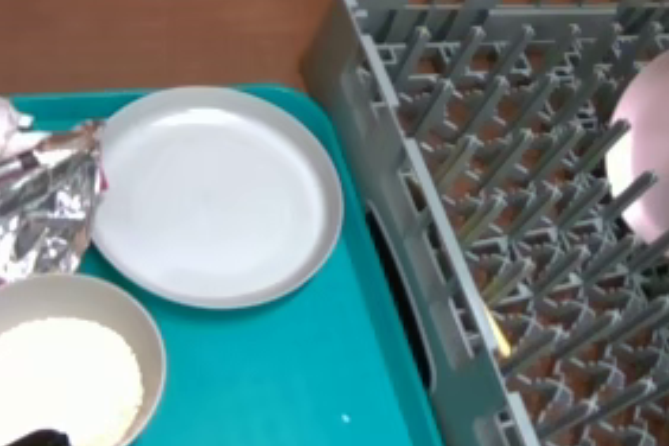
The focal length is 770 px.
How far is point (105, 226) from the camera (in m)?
0.524
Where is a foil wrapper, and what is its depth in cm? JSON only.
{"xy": [10, 217], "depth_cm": 47.6}
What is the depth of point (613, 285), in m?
0.670
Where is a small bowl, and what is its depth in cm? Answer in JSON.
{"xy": [53, 295], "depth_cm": 46.3}
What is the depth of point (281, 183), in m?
0.601
